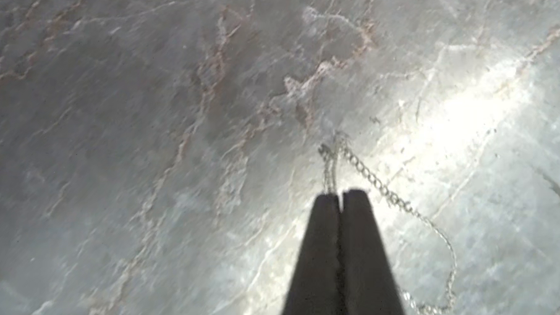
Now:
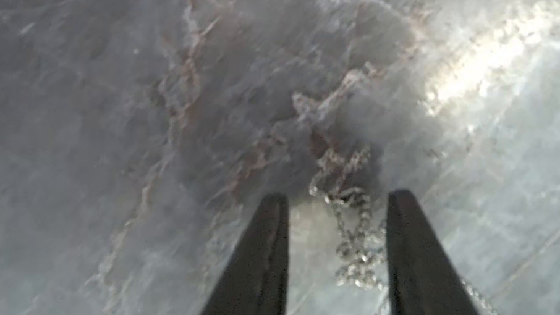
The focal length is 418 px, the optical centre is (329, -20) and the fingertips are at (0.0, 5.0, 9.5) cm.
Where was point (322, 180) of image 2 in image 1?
[303, 139]
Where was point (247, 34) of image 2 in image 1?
[257, 37]
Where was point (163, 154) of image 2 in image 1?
[196, 119]
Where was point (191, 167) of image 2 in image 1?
[214, 128]
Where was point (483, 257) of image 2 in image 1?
[413, 199]
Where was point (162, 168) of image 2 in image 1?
[194, 129]
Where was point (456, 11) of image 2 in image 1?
[389, 24]
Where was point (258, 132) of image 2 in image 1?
[260, 104]
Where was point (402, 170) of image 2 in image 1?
[356, 132]
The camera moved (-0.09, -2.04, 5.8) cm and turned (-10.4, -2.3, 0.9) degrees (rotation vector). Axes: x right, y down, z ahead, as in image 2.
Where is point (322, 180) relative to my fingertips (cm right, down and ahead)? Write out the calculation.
Match in image 1: (303, 139)
Lens distortion: small
Corrected for the turn = (303, 139) rotated by (10.4, 2.3, -0.9) degrees = (323, 57)
Disparity in y = 57 - 180 = -123 px
Pixels from centre = 57 - (-20) = 77 px
Depth = (focal length * move down - pixels from centre * move ahead) / disparity = (418 * (-2.04) - 77 * 5.8) / (-123) = (-852.72 - 446.6) / (-123) = -1299.32 / (-123) = 10.6 cm
Right of the camera ≈ -0.2 cm
Down from the camera ≈ 4.8 cm
Offset = (right, down, depth) - fingertips = (-0.2, 4.8, 10.6) - (0.0, 5.0, 9.5) = (-0.2, -0.2, 1.1) cm
Between the fingers? maybe
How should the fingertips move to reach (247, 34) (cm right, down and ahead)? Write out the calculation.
Match in image 1: (257, 37)
Lens distortion: small
Corrected for the turn = (257, 37) rotated by (10.4, 2.3, -0.9) degrees = (275, -38)
Disparity in y = -38 - 34 = -72 px
Pixels from centre = -38 - (-20) = -18 px
Depth = (focal length * move down - pixels from centre * move ahead) / disparity = (418 * (-2.04) - (-18) * 5.8) / (-72) = (-852.72 - (-104.4)) / (-72) = -748.32 / (-72) = 10.4 cm
Right of the camera = (x - centre x) * depth / focal length = (247 - 329) * 10.4 / 418 = -2.0 cm
Down from the camera = (y - centre y) * depth / focal length = (34 - (-20)) * 10.4 / 418 = 1.3 cm
Offset = (right, down, depth) - fingertips = (-2.0, 1.3, 10.4) - (0.0, 5.0, 9.5) = (-2.0, -3.7, 0.9) cm
Between the fingers? no
